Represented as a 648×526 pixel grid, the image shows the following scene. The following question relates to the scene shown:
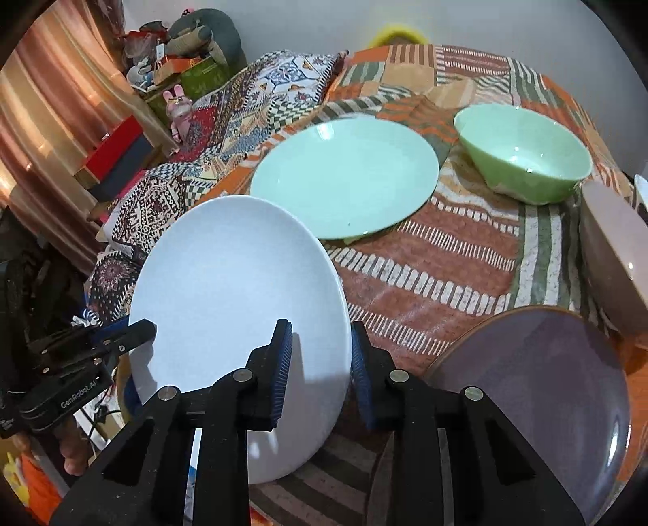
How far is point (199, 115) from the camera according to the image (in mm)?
610

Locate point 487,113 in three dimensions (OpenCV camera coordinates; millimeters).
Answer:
(181, -165, 181)

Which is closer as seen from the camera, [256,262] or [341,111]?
[256,262]

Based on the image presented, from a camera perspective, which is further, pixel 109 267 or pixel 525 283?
pixel 109 267

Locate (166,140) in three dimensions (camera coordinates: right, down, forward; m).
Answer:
(-0.925, -0.788, 1.183)

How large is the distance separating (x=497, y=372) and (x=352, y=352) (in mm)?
84

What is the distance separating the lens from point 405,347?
13.8cm

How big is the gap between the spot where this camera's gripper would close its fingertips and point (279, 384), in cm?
5.1

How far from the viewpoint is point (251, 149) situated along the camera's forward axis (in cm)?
42.9

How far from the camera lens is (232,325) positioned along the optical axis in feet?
0.487

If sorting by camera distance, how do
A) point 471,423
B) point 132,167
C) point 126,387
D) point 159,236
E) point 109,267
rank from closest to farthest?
point 471,423
point 126,387
point 109,267
point 159,236
point 132,167

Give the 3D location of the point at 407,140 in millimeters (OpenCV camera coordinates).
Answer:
(94, -135, 225)

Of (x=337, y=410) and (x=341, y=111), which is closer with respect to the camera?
(x=337, y=410)

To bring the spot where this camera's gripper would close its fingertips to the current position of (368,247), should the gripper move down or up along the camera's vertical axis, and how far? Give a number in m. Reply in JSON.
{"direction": "up", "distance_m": 0.052}

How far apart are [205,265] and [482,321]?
18.1 centimetres

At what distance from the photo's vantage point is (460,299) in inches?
5.49

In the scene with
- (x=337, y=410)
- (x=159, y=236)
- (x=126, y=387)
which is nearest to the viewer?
(x=337, y=410)

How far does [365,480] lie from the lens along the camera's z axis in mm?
96

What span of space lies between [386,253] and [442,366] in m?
0.089

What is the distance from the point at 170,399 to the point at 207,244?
4.89 inches

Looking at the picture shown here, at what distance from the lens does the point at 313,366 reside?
0.372ft

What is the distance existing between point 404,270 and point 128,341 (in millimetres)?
210

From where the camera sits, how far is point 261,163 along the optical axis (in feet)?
0.833

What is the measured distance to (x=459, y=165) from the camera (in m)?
0.197

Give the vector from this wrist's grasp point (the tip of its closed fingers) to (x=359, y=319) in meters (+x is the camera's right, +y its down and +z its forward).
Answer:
(0.026, -0.004, 0.027)

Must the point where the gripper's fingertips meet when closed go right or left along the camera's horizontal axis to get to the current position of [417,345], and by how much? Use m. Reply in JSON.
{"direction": "right", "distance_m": 0.059}

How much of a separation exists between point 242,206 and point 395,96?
36.7cm
